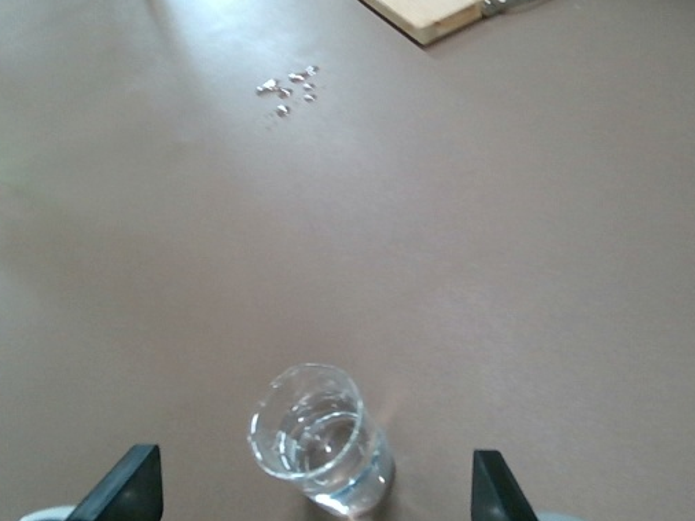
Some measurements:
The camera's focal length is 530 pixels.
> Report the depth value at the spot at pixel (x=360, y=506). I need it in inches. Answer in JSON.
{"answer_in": 9.1}
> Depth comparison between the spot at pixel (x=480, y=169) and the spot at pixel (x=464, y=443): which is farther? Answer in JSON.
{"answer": "spot at pixel (x=480, y=169)"}
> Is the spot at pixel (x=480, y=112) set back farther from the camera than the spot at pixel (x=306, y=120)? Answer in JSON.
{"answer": false}
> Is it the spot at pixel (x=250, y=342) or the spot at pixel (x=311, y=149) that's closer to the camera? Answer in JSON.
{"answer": "spot at pixel (x=250, y=342)"}
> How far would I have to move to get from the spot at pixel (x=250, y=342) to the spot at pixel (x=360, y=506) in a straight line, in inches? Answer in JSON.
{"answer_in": 4.9}
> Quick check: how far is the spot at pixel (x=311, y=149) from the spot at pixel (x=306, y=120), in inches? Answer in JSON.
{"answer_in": 1.7}
